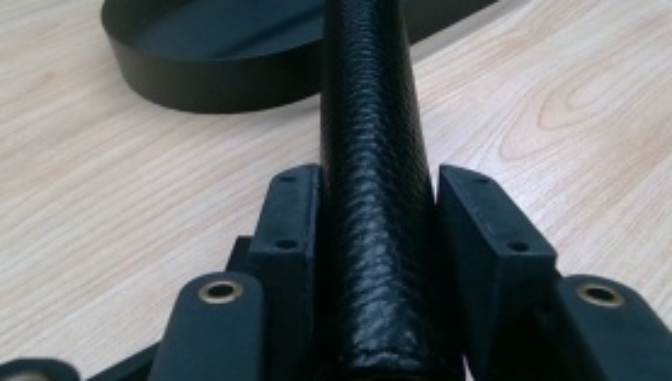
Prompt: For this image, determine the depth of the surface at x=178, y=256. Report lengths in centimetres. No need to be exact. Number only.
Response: 20

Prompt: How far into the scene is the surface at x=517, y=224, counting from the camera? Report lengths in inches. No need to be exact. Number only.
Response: 3

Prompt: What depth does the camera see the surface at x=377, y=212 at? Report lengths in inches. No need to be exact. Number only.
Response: 4

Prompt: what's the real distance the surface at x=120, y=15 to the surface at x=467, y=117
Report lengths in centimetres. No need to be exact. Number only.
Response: 21

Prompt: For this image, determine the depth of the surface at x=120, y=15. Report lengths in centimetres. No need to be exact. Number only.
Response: 30

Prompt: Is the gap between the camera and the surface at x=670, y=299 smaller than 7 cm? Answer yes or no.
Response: no

